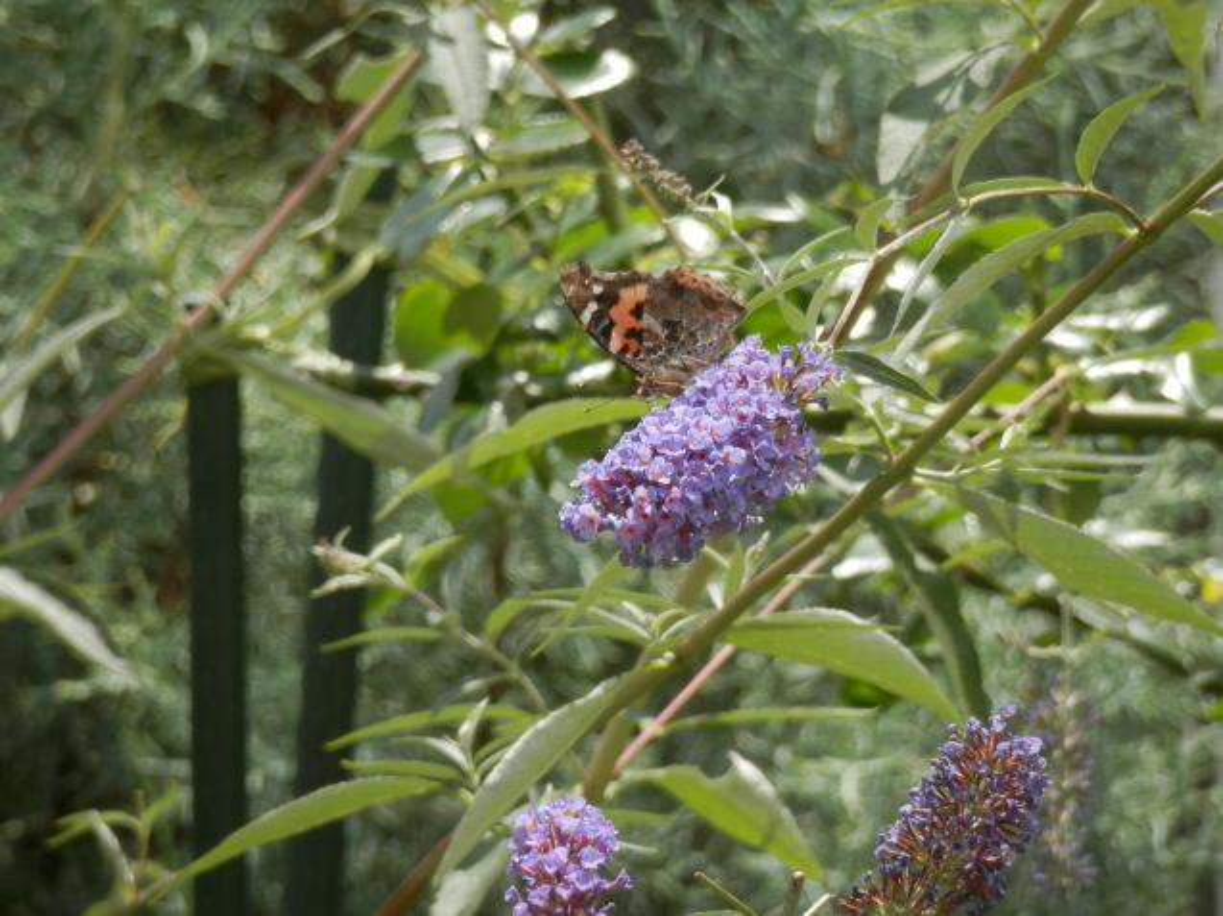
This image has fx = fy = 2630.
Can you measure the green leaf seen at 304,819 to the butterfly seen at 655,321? 17.0 cm.
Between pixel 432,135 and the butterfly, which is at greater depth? Pixel 432,135.
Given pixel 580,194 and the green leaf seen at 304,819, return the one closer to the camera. The green leaf seen at 304,819.
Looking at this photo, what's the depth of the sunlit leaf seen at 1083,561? 66.4 cm.
